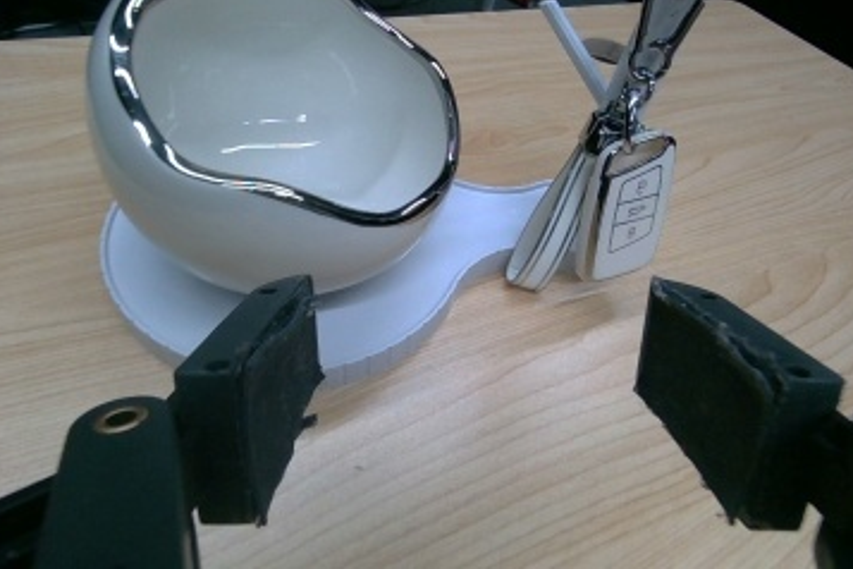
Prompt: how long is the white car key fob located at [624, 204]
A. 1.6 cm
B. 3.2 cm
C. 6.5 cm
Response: C.

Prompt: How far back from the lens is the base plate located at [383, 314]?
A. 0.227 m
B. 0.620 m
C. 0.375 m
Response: A.

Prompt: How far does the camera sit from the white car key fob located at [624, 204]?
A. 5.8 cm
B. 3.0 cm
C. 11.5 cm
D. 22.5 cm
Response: D.

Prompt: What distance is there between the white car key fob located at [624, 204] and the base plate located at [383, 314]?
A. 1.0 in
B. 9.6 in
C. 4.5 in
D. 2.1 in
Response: C.

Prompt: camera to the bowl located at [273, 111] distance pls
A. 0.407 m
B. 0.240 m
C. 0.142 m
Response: B.

